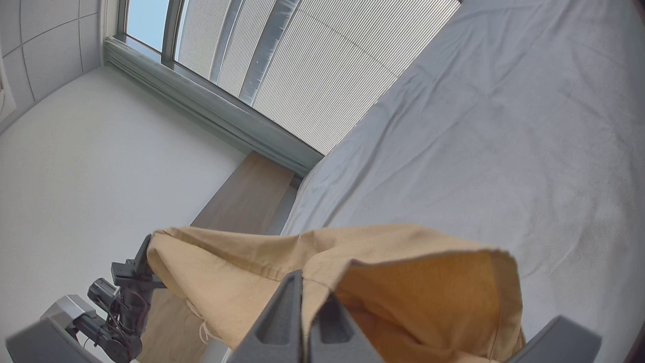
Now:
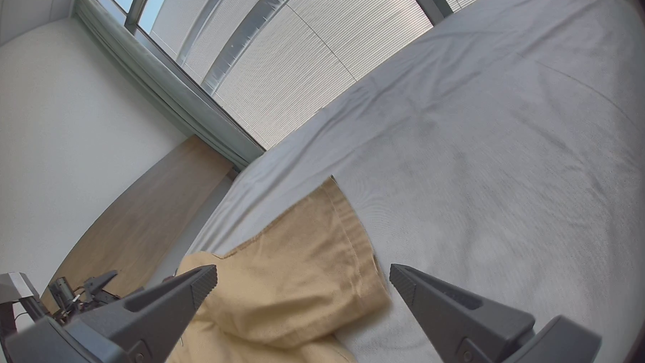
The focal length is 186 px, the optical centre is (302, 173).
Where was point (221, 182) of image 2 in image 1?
[287, 191]
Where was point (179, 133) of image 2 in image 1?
[238, 152]
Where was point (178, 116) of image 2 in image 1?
[235, 136]
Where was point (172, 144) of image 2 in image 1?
[235, 163]
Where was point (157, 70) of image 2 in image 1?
[207, 98]
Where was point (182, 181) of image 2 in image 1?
[251, 196]
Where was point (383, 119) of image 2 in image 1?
[453, 107]
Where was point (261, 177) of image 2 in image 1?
[334, 179]
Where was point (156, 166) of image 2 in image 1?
[225, 186]
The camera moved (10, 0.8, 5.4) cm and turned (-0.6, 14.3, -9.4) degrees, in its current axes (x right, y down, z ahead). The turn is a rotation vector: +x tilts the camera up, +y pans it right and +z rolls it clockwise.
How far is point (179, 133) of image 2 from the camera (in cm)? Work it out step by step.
Match in image 1: (238, 152)
Lens distortion: too large to triangulate
Estimated depth ≈ 125.5 cm
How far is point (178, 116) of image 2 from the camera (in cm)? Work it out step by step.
Match in image 1: (235, 136)
Lens distortion: too large to triangulate
Estimated depth ≈ 116.0 cm
